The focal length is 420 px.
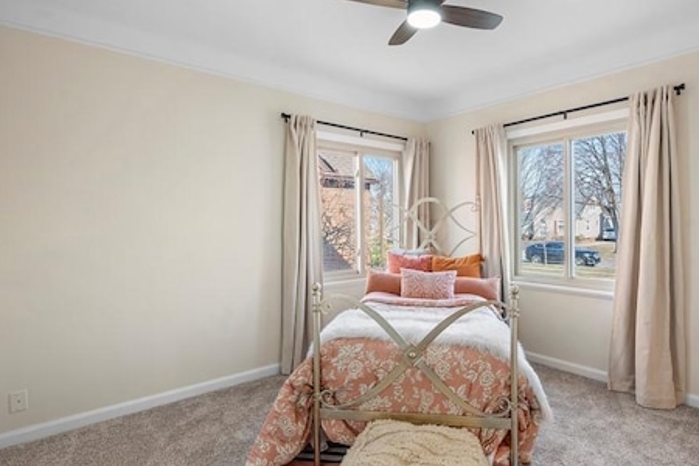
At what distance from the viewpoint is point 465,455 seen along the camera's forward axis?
170 centimetres

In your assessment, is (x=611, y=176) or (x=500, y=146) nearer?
(x=611, y=176)

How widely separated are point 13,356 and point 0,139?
1266 millimetres

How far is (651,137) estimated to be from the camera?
272 cm

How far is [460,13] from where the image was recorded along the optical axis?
2.12 m

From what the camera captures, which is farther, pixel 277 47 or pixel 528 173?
pixel 528 173

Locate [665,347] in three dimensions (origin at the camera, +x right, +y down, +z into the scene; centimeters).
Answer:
(220, 80, 266)

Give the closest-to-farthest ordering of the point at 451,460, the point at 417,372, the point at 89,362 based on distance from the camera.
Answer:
the point at 451,460
the point at 417,372
the point at 89,362

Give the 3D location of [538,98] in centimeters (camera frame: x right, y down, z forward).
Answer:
(172, -122, 357)

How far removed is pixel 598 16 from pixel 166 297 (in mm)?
3567

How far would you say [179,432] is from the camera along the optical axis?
275cm

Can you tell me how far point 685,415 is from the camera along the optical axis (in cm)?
252

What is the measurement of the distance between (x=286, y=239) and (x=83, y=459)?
1.91m

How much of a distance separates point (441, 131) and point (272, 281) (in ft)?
7.89

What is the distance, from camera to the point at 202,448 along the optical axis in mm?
2544

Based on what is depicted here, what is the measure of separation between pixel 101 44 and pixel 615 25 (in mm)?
3465

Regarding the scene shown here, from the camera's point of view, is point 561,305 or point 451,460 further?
point 561,305

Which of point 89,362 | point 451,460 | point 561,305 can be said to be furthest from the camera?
point 561,305

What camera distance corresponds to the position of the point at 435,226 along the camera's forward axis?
4265mm

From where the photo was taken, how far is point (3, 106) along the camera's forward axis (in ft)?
8.74

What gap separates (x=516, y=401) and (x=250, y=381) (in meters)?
2.29

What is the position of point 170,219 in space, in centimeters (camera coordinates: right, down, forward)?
(-128, -10, 323)

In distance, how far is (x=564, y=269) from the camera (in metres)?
3.57
